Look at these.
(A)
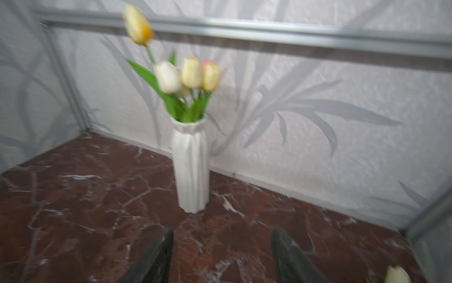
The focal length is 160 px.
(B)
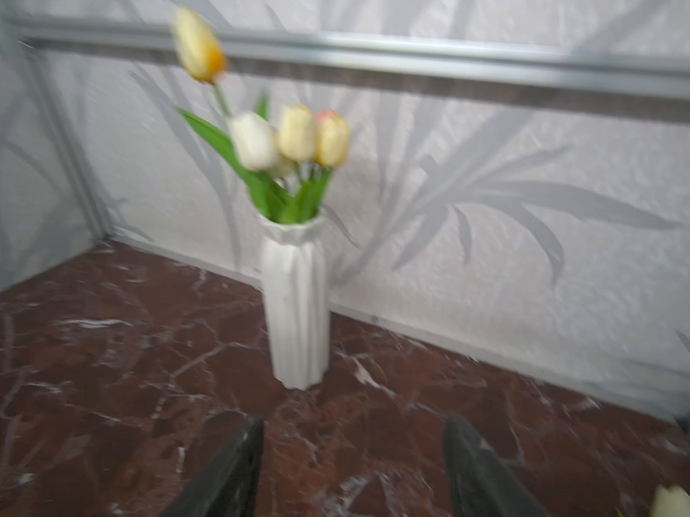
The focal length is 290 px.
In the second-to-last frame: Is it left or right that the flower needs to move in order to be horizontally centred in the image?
Right.

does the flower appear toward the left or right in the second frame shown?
Left.

